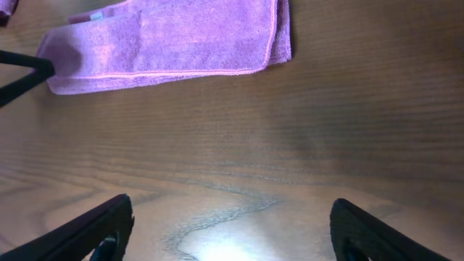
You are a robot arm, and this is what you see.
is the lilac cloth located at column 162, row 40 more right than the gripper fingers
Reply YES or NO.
NO

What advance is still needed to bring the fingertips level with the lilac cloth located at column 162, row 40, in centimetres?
19.7

